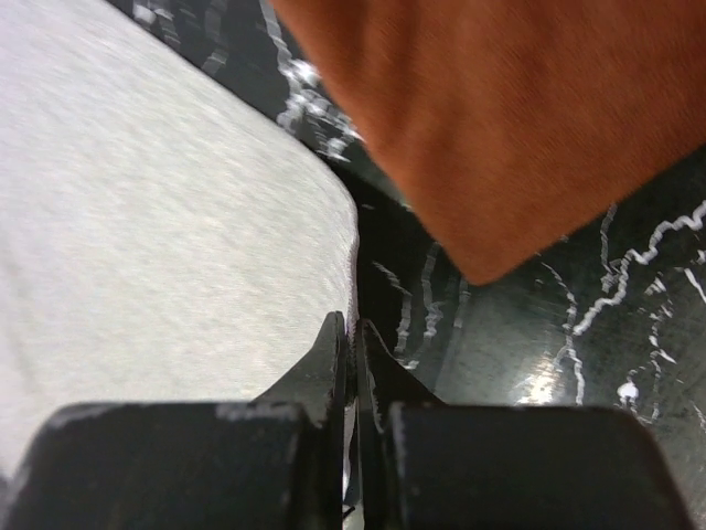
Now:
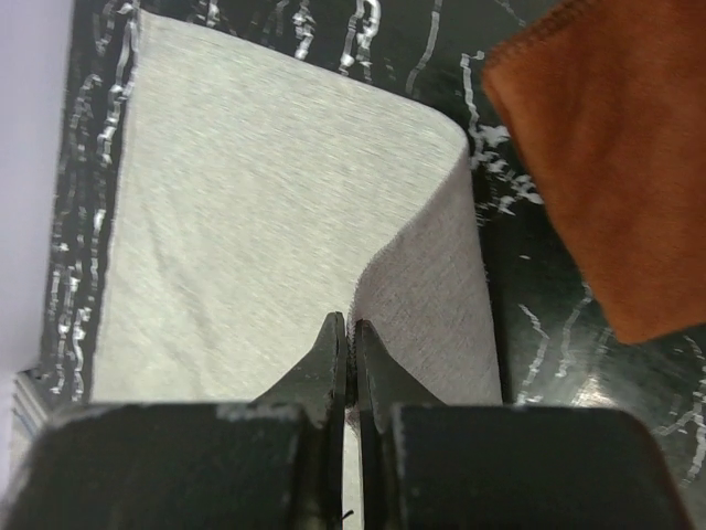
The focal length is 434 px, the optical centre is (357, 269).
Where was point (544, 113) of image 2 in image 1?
[328, 26]
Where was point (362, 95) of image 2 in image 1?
[168, 54]
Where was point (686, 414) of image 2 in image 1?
[561, 350]
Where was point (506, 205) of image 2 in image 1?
[335, 150]
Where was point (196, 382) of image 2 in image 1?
hidden
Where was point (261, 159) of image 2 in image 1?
[88, 152]
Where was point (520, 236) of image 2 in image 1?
[357, 184]
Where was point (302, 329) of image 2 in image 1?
[173, 335]
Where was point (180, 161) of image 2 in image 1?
[10, 172]
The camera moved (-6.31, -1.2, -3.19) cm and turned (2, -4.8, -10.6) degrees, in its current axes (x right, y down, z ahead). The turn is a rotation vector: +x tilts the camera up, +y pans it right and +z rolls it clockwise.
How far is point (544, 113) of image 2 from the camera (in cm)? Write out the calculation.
Match in image 1: (328, 26)
Lens distortion: small
With the camera's turn undone = (328, 26) rotated by (-2, 4.8, 10.6) degrees = (407, 47)
Disparity in x = 407 - 544 = -137 px
Pixels from centre = 407 - 357 = 50 px
Depth = (focal length * move right - pixels from centre * move ahead) / disparity = (434 * (-6.31) - 50 * (-3.19)) / (-137) = (-2738.54 - (-159.5)) / (-137) = -2579.04 / (-137) = 18.8 cm
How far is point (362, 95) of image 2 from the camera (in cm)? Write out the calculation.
Match in image 1: (168, 54)
Lens distortion: small
With the camera's turn undone = (168, 54) rotated by (-2, 4.8, 10.6) degrees = (251, 52)
Disparity in x = 251 - 362 = -111 px
Pixels from centre = 251 - 357 = -106 px
Depth = (focal length * move right - pixels from centre * move ahead) / disparity = (434 * (-6.31) - (-106) * (-3.19)) / (-111) = (-2738.54 - 338.14) / (-111) = -3076.68 / (-111) = 27.7 cm
